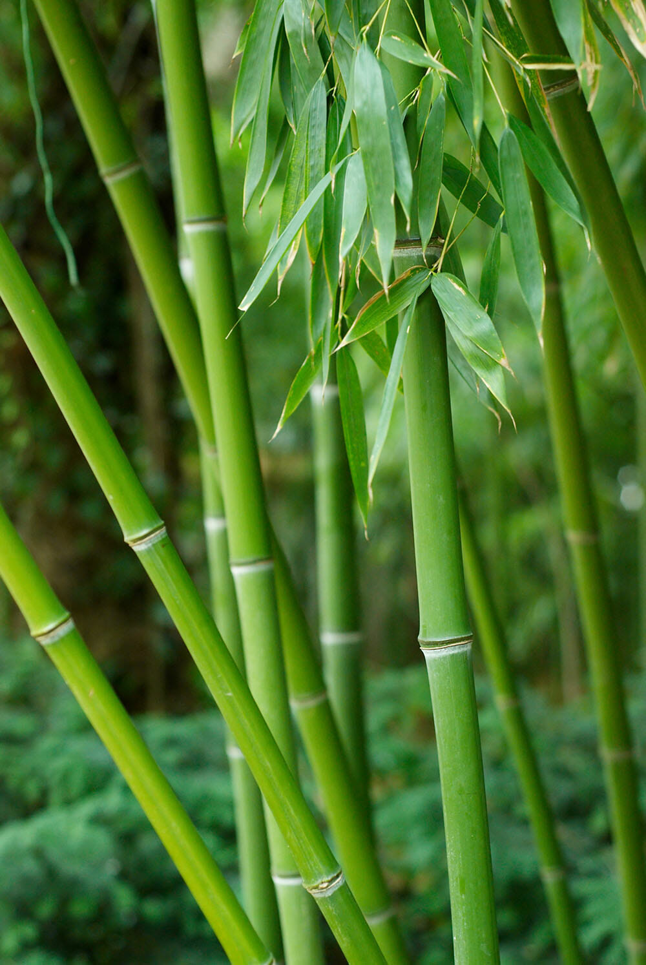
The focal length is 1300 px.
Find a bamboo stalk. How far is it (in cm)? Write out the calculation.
Pixel: (238, 764)
Edge pixels: (204, 447), (277, 957)
Size in the image = √((277 − 204)² + (957 − 447)²) = 515 px
Real size ≈ 46.8 cm
Depth = focal length × real size ÷ size in the image = 1300 × 46.8 ÷ 515 = 118.1 cm
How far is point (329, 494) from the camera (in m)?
1.27
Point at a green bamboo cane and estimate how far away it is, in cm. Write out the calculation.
Pixel: (230, 425)
Edge pixels: (176, 7), (304, 959)
Size in the image = √((304 − 176)² + (959 − 7)²) = 961 px
Real size ≈ 71.3 cm
Depth = focal length × real size ÷ size in the image = 1300 × 71.3 ÷ 961 = 96.5 cm
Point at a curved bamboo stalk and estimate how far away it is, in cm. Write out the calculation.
Pixel: (337, 583)
Edge pixels: (333, 359), (368, 818)
Size in the image = √((368 − 333)² + (818 − 359)²) = 460 px
Real size ≈ 45.8 cm
Depth = focal length × real size ÷ size in the image = 1300 × 45.8 ÷ 460 = 129.4 cm
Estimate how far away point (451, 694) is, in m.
0.84
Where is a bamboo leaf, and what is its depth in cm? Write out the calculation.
Pixel: (376, 154)
Edge pixels: (363, 43), (386, 285)
Size in the image = √((386 − 363)² + (285 − 43)²) = 243 px
Real size ≈ 14.4 cm
Depth = focal length × real size ÷ size in the image = 1300 × 14.4 ÷ 243 = 77.0 cm
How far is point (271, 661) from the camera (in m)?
0.98
